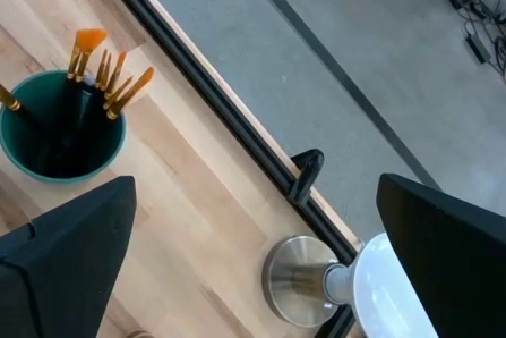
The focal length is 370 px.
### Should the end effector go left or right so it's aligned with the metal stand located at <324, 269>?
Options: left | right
right

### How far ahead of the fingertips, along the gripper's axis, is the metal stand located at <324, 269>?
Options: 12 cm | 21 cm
21 cm

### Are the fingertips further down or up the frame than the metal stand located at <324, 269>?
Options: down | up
up

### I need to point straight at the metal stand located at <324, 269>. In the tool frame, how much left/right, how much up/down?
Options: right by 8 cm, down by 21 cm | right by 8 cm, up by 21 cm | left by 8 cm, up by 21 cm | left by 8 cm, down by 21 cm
right by 8 cm, down by 21 cm

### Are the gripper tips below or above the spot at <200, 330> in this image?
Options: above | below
above

